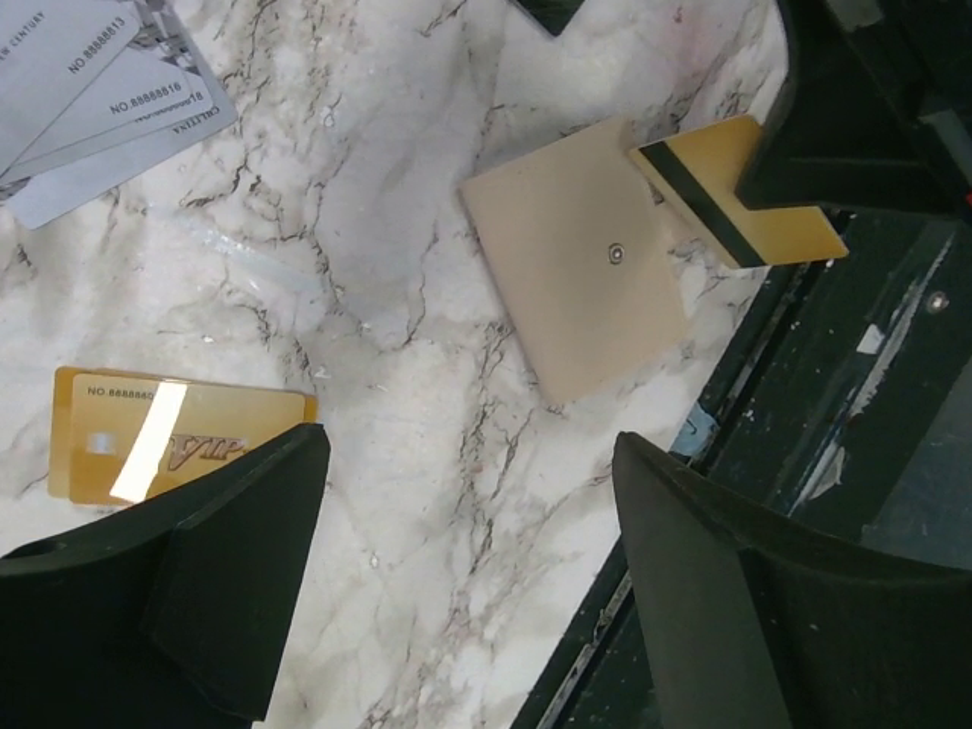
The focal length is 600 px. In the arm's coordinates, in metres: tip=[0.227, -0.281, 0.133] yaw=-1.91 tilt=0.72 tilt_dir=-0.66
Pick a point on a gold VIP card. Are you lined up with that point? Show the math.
Gold VIP card: pixel (132, 436)
Spot straight below the gripper: (405, 364)
Gap right in the picture ≈ -0.110 m
Gap up in the picture ≈ -0.023 m
Picture right, in the arm's axes = (cos(yaw), sin(yaw)) = (cos(-1.91), sin(-1.91)) = (-0.333, -0.943)
Picture up, in the arm's axes = (-sin(yaw), cos(yaw)) = (0.943, -0.333)
Move = gap right * picture right + gap up * picture up = -0.110 * (-0.333, -0.943) + (-0.023) * (0.943, -0.333) = (0.015, 0.111) m
New position = tip + move = (0.227, -0.281) + (0.015, 0.111) = (0.242, -0.170) m
Length of the move = sqrt(0.015^2 + 0.111^2) = 0.112 m
Lined up (within 0.02 m)? 0.112 >= 0.02, so no
